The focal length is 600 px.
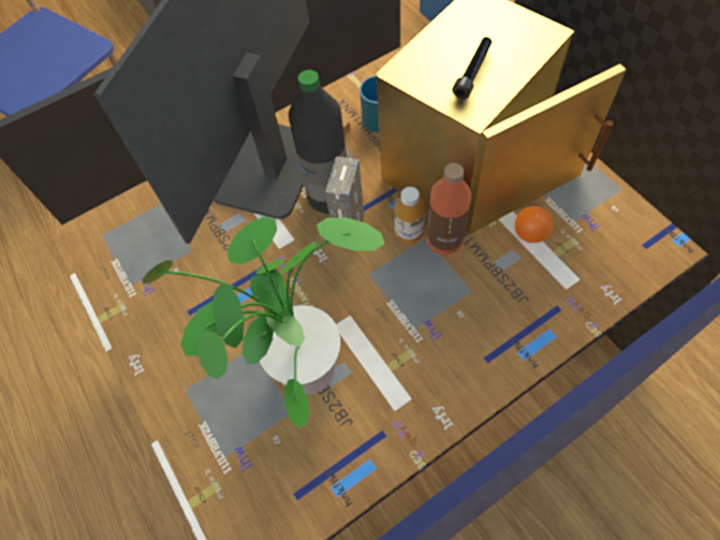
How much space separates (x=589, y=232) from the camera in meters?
1.108

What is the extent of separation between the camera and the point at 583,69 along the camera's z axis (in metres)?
1.424

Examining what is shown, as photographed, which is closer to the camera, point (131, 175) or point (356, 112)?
point (356, 112)

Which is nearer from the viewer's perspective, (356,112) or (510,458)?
(510,458)

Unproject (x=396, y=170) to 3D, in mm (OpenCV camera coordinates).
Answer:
(68, -187, 1123)

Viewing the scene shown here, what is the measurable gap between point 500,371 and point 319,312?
0.317 meters

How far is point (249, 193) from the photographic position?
1181mm

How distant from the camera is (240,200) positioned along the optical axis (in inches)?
46.27

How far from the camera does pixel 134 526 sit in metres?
1.818

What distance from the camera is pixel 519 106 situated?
1166 mm

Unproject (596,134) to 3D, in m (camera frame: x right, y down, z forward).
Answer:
(0.418, -0.240, 1.054)

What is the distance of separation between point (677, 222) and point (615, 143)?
0.794ft

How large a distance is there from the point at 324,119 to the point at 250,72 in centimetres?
14.5

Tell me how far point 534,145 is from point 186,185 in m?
0.556

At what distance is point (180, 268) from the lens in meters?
1.122

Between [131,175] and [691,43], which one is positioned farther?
[131,175]

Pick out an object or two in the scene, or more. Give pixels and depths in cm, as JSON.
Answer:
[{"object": "bolt", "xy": [471, 70], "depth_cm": 90.6}, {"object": "monitor", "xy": [216, 81], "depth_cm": 91.8}, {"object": "bottle", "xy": [409, 216], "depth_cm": 104.2}, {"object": "box", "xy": [344, 190], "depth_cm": 97.5}]

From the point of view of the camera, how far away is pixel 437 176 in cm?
104.4
